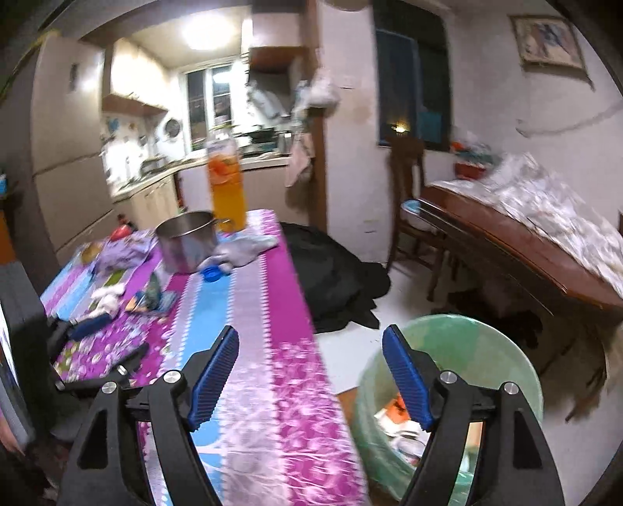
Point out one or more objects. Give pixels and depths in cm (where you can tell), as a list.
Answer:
- green-lined trash bin (467,346): 30.5 cm
- black bag (334,280): 137.3 cm
- tissue (106,297): 30.7 cm
- grey cloth (245,249): 45.1 cm
- orange drink bottle (226,187): 54.1 cm
- wooden table (518,241)

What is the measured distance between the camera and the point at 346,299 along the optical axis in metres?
1.322

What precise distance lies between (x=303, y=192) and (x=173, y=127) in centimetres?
258.9

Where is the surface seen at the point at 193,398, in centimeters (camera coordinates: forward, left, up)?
(6.5, 3.9, -4.4)

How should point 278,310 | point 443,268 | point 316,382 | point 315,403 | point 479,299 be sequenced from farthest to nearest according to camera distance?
1. point 443,268
2. point 479,299
3. point 278,310
4. point 316,382
5. point 315,403

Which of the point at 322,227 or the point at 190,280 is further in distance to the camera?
the point at 322,227

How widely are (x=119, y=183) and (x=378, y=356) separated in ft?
9.292

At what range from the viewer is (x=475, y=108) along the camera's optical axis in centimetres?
133.5

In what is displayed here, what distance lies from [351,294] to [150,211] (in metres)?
1.781

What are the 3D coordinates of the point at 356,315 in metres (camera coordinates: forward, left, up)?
(1.333, -0.261, -0.284)

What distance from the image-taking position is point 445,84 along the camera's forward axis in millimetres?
1350

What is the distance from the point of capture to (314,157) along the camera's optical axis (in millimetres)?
1383

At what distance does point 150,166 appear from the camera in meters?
2.356

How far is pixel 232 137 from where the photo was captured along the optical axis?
496 mm

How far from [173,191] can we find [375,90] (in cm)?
234.7

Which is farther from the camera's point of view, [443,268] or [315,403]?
[443,268]

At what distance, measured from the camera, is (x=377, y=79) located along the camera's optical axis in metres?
1.166

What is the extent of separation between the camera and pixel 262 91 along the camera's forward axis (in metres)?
1.756
